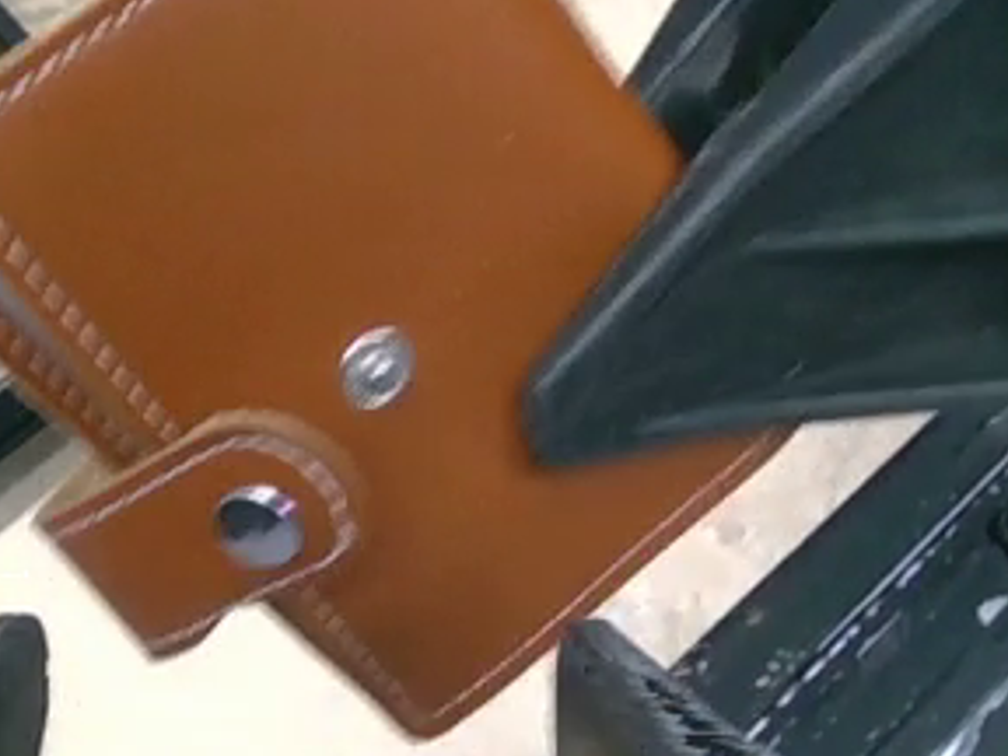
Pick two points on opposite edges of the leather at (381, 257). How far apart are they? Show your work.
True size ~ 7.3 cm
Edge pixels: (98, 449), (625, 92)
Apparent size = sqrt((625 - 98)**2 + (449 - 92)**2) = 637 px
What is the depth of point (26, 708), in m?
0.136
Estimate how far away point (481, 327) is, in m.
0.160
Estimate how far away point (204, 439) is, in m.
0.149
